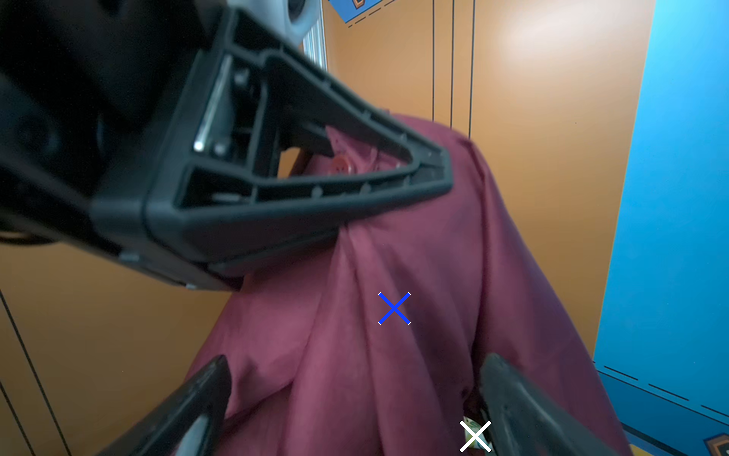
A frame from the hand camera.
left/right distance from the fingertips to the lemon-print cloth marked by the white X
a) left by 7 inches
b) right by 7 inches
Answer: b
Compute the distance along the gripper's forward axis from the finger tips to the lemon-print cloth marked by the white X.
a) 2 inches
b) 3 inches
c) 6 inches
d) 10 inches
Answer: c
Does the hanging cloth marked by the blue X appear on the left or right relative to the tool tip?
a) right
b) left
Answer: a
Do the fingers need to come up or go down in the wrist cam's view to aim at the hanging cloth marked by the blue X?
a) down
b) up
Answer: b
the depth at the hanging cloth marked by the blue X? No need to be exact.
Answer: 3 inches
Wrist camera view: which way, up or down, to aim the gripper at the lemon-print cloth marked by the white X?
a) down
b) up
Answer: a
